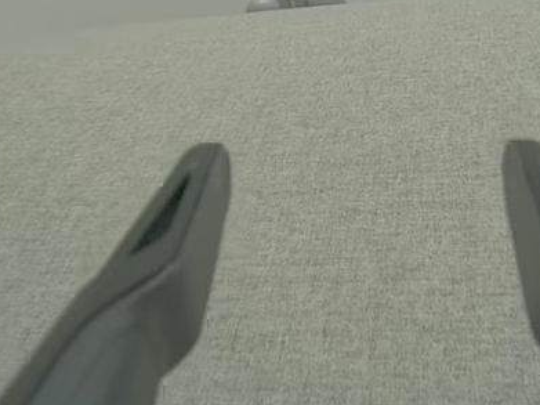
Give me the range from the camera to the spot at (13, 206).
Approx. 288mm.
As seen in the photo, which lies farther from the camera: the spot at (479, 231) or the spot at (25, 285)?
The spot at (25, 285).
In this picture, how far from the camera is the spot at (199, 22)?
Approx. 414mm.
If I'm looking through this camera, how far away is the spot at (264, 118)?
Approx. 293mm.
For the log: distance between the spot at (264, 118) and the spot at (13, 206)?
Approx. 107mm.
How much farther than the spot at (532, 192) is the spot at (316, 241) from the camera?
Approx. 140mm.
Between the spot at (25, 285) and the spot at (532, 192), what's the distance?
Approx. 201mm.
What distance is there between the spot at (479, 231) and the spot at (199, 22)?
Approx. 255mm.
